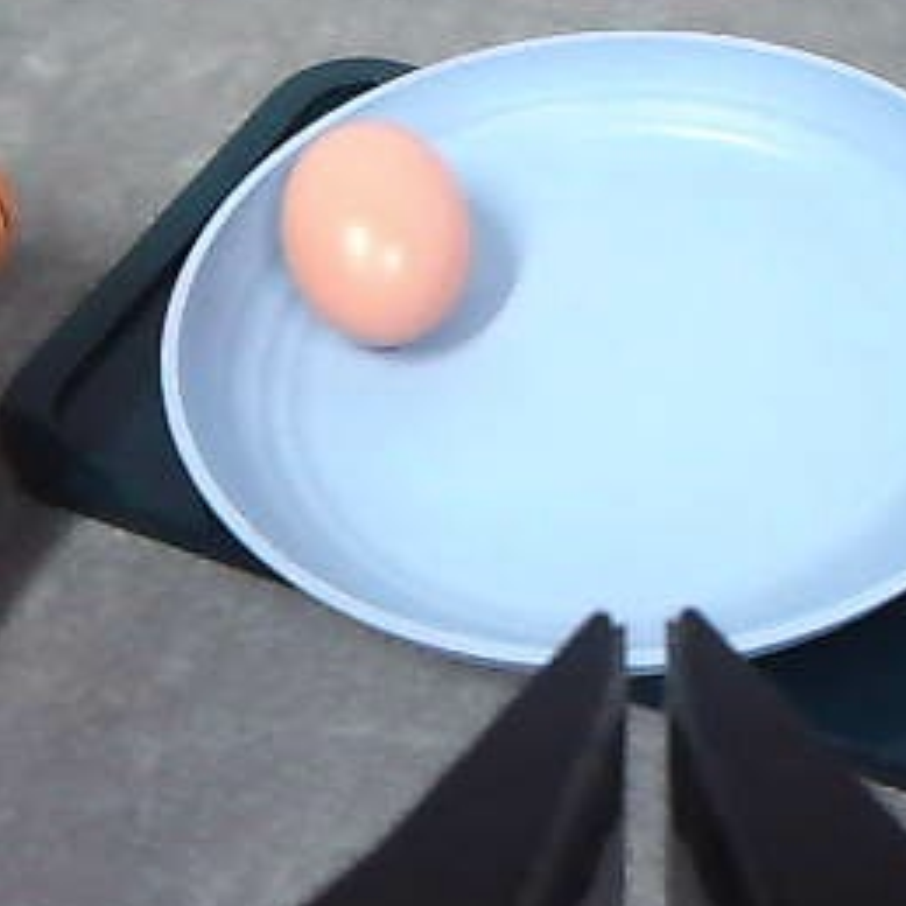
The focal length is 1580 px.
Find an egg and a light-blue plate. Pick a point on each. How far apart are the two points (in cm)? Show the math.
Egg: at (372, 197), depth ~ 35.4 cm
Light-blue plate: at (753, 362), depth ~ 36.9 cm
Offset across the image ~ 9.4 cm
Depth offset = 36.9 - 35.4 = 1.5 cm
Distance = sqrt(offset across the image**2 + depth offset**2) = sqrt(9.4**2 + 1.5**2) = 9.5 cm
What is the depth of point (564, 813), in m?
0.089
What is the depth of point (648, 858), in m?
0.113
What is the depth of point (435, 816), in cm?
8.9
